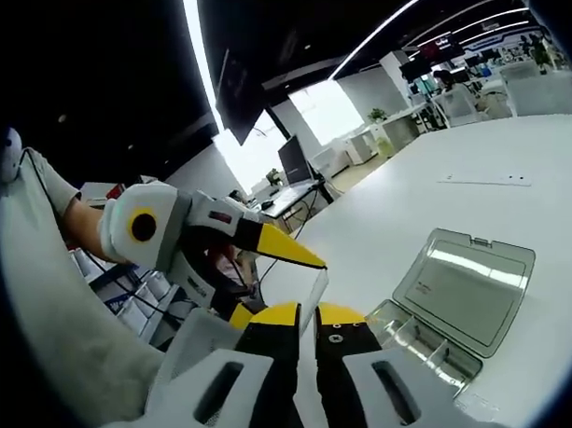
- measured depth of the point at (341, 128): 442.5 cm.
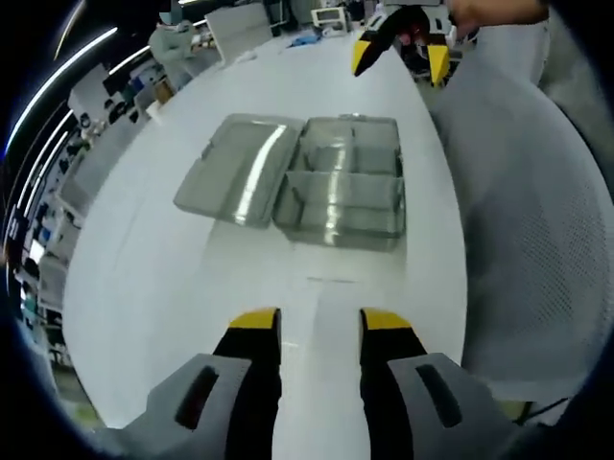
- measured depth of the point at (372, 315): 9.8 cm.
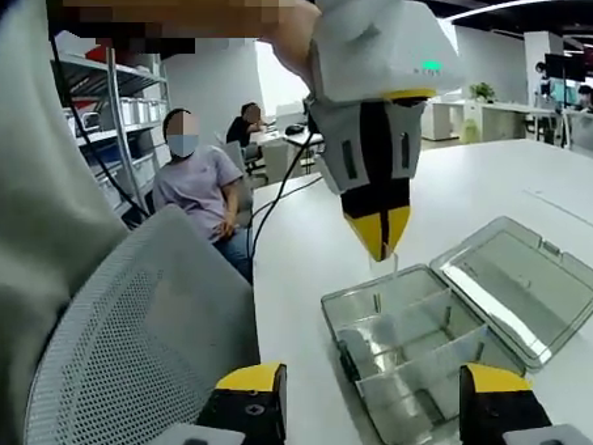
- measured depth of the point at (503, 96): 381.7 cm.
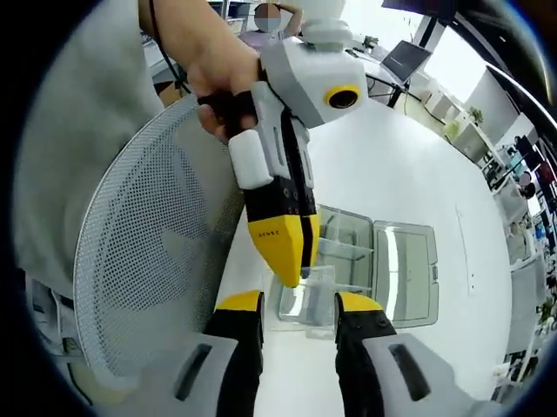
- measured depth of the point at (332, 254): 27.2 cm.
